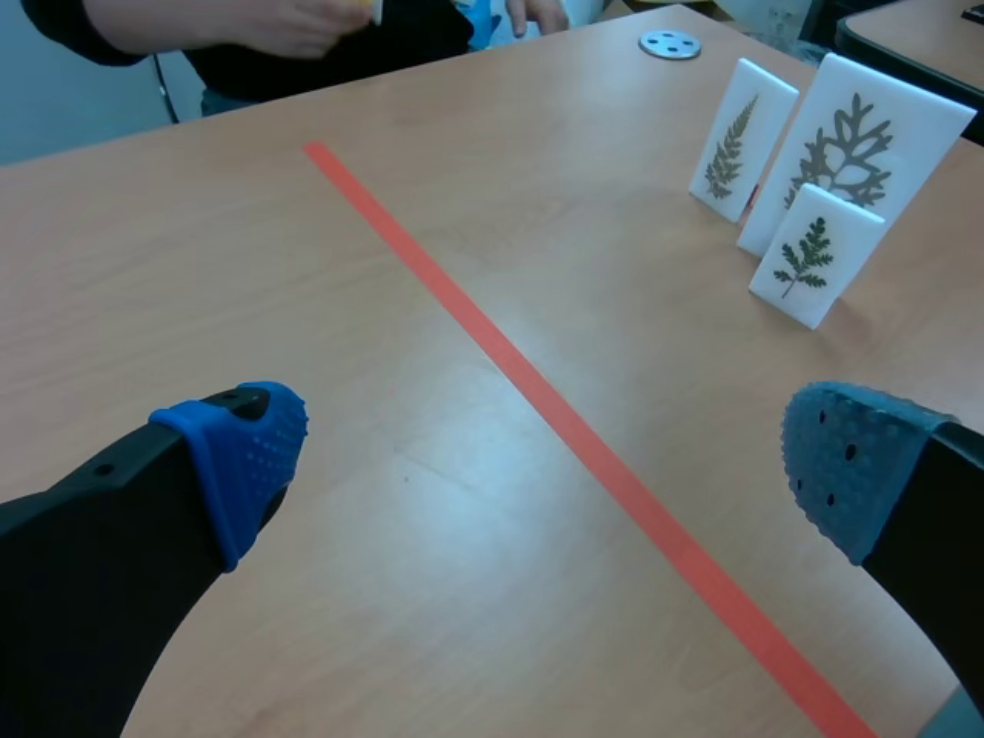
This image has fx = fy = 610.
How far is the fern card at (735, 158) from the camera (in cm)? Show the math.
Real size ~ 11.2 cm
Edges: (715, 209), (770, 72)
Apparent size = sqrt((770 - 715)**2 + (209 - 72)**2) = 148 px
Distance from the camera = focal length * real size / apparent size = 610 * 11.2 / 148 = 46.2 cm
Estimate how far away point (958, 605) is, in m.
0.080
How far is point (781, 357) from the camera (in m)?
0.416
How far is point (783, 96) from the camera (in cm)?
43.8
